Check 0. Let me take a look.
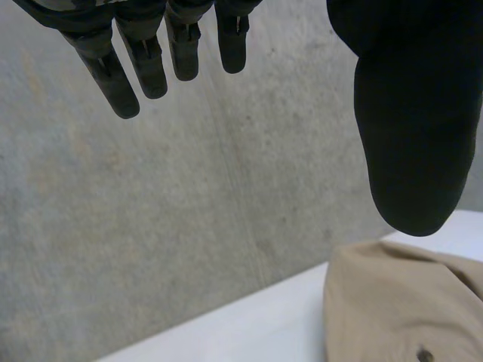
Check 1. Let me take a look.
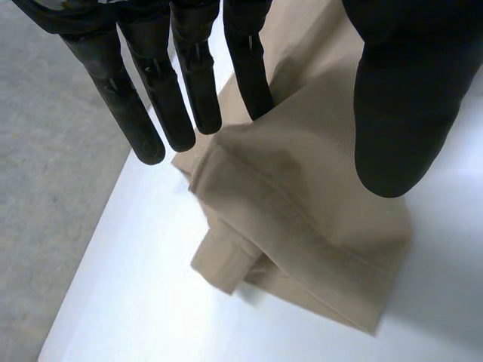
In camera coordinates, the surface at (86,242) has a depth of 26.0 inches.
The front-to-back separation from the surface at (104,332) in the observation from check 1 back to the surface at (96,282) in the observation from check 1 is 3.8 inches.
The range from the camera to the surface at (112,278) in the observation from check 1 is 19.5 inches.
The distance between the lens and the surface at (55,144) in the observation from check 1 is 24.3 inches.
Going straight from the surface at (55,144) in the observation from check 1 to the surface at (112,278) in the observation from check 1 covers 12.6 inches.
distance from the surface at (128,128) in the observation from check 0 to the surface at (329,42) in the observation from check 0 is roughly 22.1 inches
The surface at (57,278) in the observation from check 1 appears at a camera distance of 24.9 inches.
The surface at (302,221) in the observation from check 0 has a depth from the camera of 30.7 inches.
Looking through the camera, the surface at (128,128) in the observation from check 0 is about 25.2 inches away.
